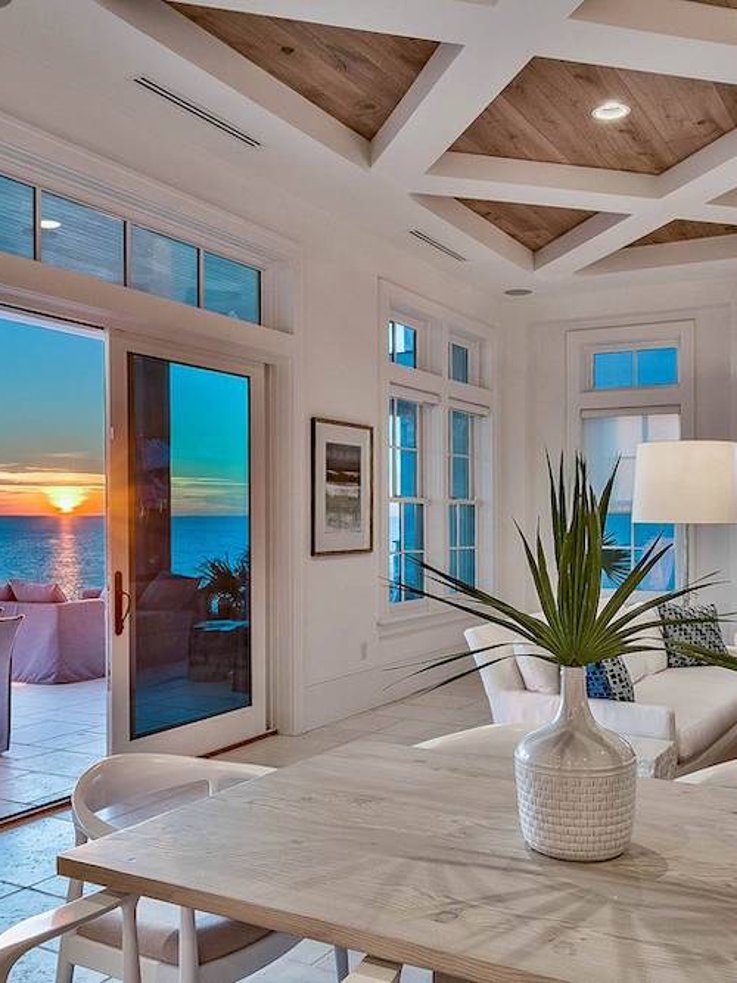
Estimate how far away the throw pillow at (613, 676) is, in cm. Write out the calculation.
Endpoints: (586, 684), (633, 684)
Real size ≈ 19.1 cm
Size in pixels = 633 - 586 = 47 px
Focal length ≈ 940 px
Depth = focal length · real size / size in pixels = 940 · 19.1 / 47 = 382.0 cm
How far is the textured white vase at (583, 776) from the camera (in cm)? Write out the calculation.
Endpoints: (576, 666), (576, 861)
Real size ≈ 29.5 cm
Size in pixels = 861 - 666 = 195 px
Depth = focal length · real size / size in pixels = 940 · 29.5 / 195 = 142.2 cm
